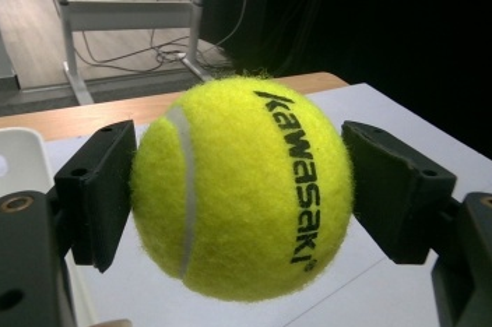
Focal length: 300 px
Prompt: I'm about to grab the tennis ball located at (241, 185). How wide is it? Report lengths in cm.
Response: I'd say 7 centimeters.

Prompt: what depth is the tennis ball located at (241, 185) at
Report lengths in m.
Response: Approximately 0.08 meters.

